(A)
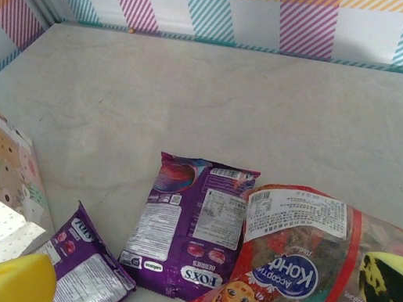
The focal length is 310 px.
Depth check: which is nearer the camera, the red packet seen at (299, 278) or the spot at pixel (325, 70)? The red packet seen at (299, 278), I think.
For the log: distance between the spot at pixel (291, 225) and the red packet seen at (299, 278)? It's about 1.8 in.
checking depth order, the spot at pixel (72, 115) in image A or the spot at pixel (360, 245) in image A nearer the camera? That's the spot at pixel (360, 245) in image A.
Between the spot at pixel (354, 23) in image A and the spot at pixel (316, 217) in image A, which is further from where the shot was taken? It's the spot at pixel (354, 23) in image A.
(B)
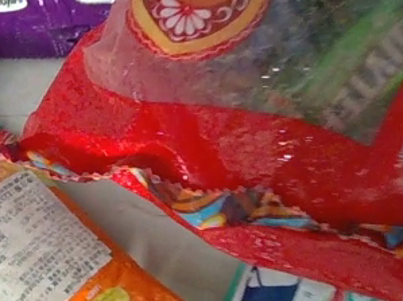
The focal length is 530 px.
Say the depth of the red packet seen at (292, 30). I'd estimate 5.5 in.
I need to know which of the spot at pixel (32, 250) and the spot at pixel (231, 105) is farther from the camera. It's the spot at pixel (32, 250).
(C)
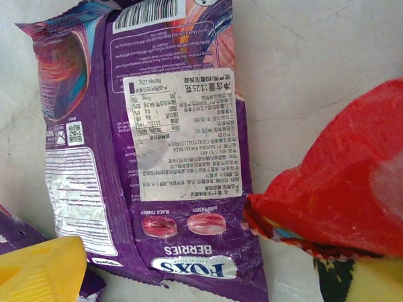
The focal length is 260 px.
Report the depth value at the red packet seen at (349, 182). Its depth is about 2.5 in.
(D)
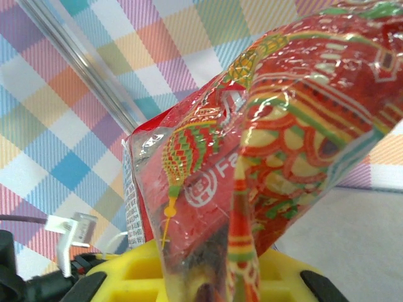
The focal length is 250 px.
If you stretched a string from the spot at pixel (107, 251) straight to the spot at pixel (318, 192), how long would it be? I'd say 35.4 in.
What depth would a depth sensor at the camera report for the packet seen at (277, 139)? Roughly 2.3 in from the viewpoint.
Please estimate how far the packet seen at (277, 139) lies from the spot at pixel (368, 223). I get 24.6 in.
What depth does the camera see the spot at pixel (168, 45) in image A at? Depth: 23.8 in.
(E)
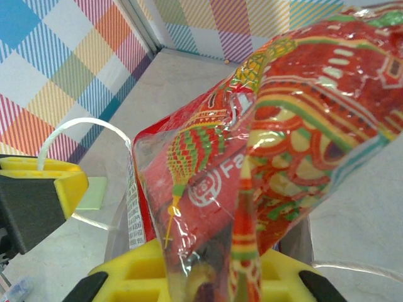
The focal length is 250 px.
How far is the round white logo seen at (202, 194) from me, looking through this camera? 2.4 in.
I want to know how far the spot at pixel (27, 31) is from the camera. Roughly 20.1 in.
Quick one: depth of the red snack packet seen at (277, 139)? 2.3 in, roughly.
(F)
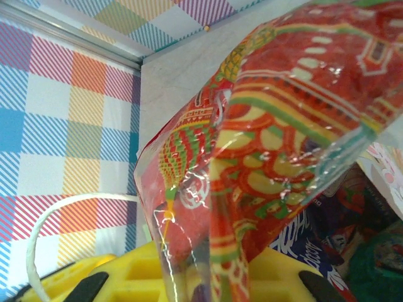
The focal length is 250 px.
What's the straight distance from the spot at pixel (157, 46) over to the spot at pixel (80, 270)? I get 23.7 in.
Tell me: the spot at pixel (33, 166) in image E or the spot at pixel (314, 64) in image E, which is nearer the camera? The spot at pixel (314, 64) in image E is nearer the lens.
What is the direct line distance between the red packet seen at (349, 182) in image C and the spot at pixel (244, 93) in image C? Roughly 3.1 in in a straight line.
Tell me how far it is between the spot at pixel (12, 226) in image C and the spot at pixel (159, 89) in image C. It comes to 6.1 in.
